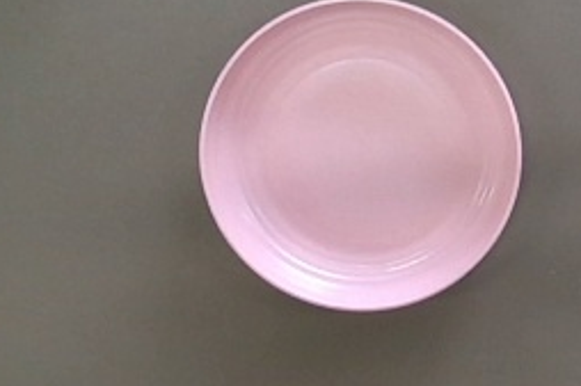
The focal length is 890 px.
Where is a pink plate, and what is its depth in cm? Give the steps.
Location: (360, 135)
Edges: (200, 154), (520, 154)
Size in the image = 520 - 200 = 320 px
Actual size: about 19.8 cm
Distance from the camera = focal length * actual size / size in the image = 890 * 19.8 / 320 = 55.1 cm
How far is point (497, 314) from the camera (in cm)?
58.5
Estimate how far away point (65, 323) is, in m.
0.589
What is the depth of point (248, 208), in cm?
56.7
